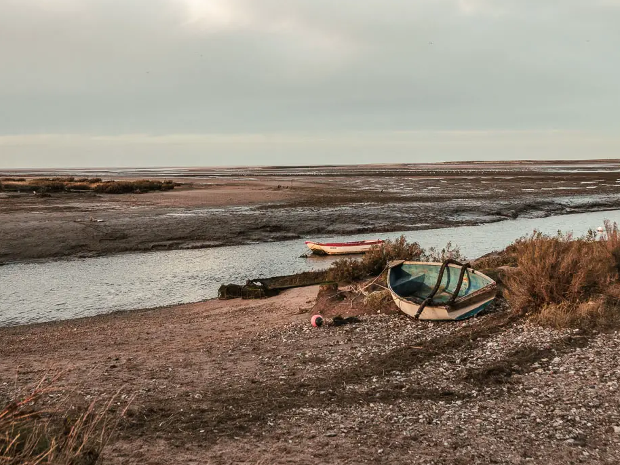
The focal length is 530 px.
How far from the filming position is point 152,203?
4407 cm

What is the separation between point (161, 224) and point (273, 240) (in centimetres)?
748

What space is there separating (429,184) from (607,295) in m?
56.8

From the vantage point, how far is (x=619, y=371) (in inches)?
313

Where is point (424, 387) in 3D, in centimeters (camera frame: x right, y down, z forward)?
(172, 233, 795)

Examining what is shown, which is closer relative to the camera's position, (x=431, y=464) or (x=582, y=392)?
(x=431, y=464)

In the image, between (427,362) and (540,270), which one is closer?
(427,362)

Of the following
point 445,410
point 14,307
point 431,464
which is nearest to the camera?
point 431,464

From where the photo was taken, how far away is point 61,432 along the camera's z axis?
16.5ft

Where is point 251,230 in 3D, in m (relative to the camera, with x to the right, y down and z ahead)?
(-3.38, -0.09, 30.77)

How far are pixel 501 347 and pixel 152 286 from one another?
12.7 meters

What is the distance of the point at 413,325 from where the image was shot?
36.6 ft

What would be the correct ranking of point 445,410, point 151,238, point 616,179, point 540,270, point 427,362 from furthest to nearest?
point 616,179, point 151,238, point 540,270, point 427,362, point 445,410

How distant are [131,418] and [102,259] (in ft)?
61.0

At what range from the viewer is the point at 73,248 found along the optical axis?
1017 inches

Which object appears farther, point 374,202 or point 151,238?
point 374,202

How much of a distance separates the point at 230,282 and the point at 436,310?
940 cm

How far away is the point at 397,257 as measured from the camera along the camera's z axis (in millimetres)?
15639

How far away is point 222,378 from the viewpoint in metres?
8.72

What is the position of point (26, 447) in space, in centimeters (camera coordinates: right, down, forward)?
(-219, 166, 413)

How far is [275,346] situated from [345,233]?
69.4 ft

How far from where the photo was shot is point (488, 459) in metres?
5.89

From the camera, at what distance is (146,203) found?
144 feet
